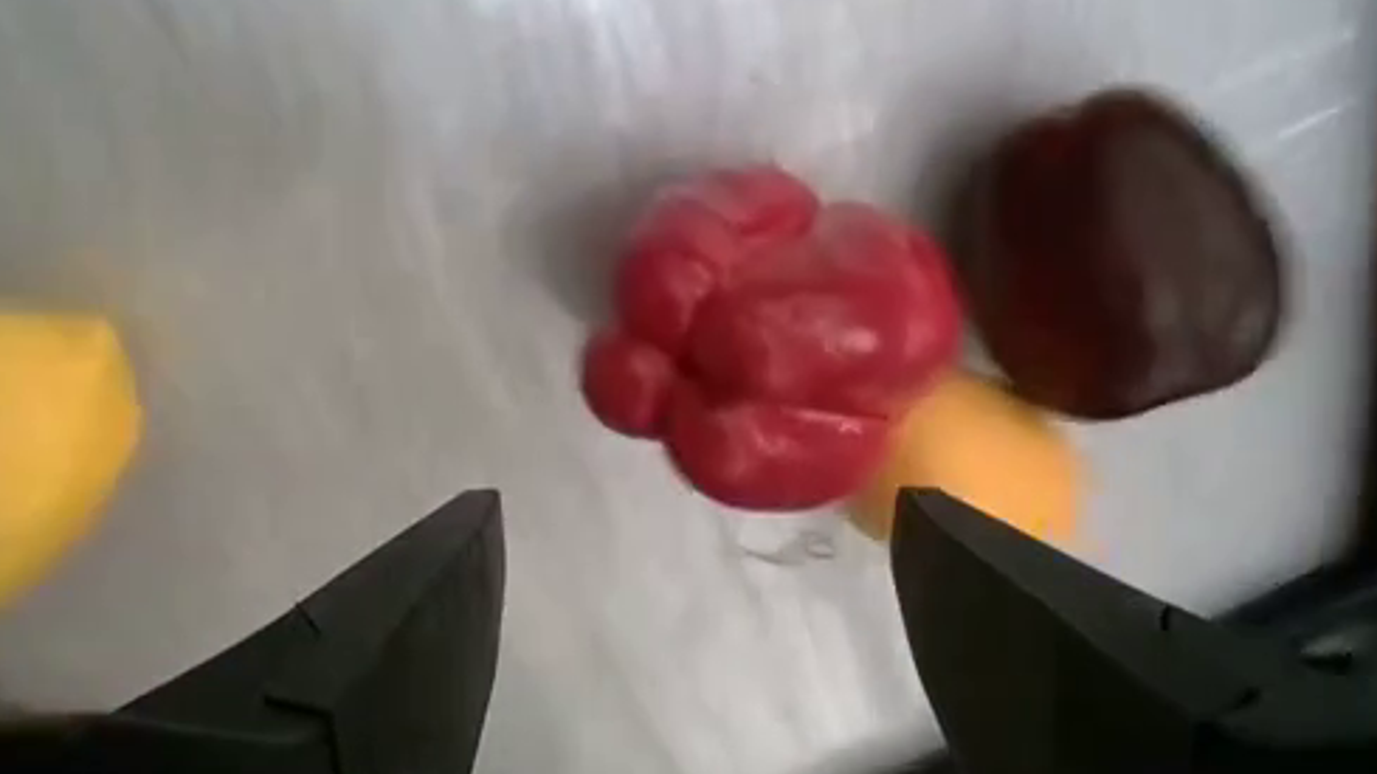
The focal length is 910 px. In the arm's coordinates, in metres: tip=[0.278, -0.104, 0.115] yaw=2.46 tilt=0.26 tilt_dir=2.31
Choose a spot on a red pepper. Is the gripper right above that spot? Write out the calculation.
Red pepper: pixel (772, 327)
Spot straight below the gripper: (515, 253)
Offset right in the image ~ 0.038 m
Offset up in the image ~ 0.000 m
Image right, in the arm's axes = (cos(yaw), sin(yaw)) = (cos(2.46), sin(2.46)) = (-0.777, 0.630)
Image up, in the arm's axes = (-sin(yaw), cos(yaw)) = (-0.630, -0.777)
Move = offset right * image right + offset up * image up = 0.038 * (-0.777, 0.630) + 0.000 * (-0.630, -0.777) = (-0.030, 0.024) m
Goal = tip + move = (0.278, -0.104) + (-0.030, 0.024) = (0.248, -0.080) m
Length of the move = sqrt((-0.030)**2 + 0.024**2) = 0.038 m
Lined up (within 0.02 m)? 0.038 >= 0.02, so no
